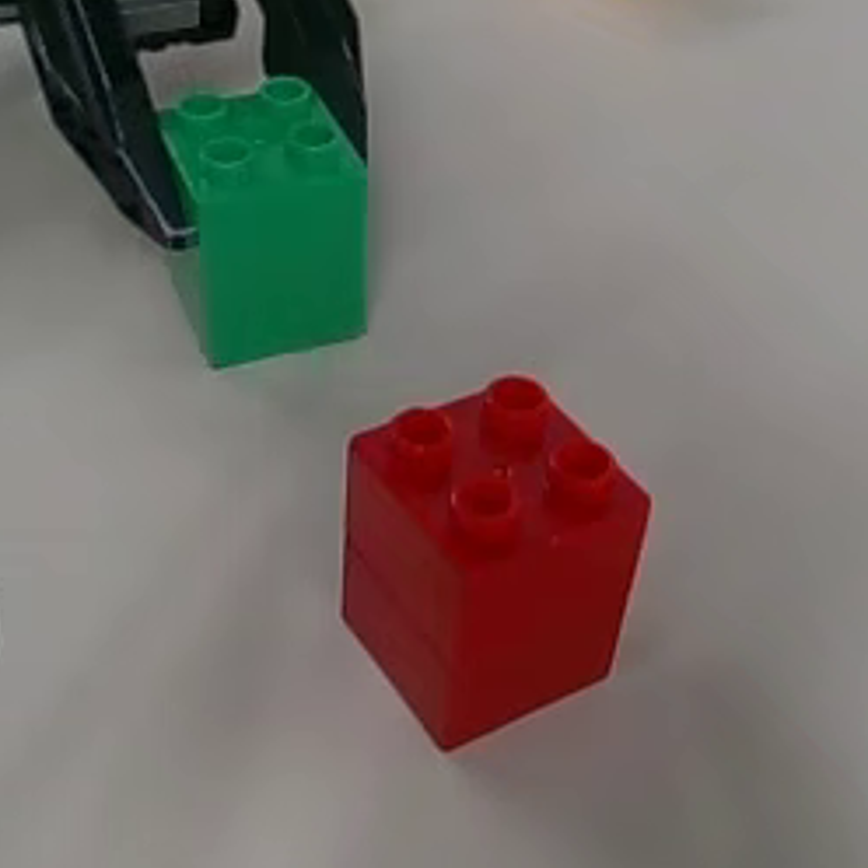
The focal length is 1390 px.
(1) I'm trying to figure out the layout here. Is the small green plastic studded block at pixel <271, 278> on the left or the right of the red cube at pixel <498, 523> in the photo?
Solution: Left.
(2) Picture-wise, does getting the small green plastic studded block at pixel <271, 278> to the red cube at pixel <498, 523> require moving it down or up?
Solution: Down.
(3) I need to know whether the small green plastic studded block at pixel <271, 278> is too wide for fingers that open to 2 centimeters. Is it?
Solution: Yep.
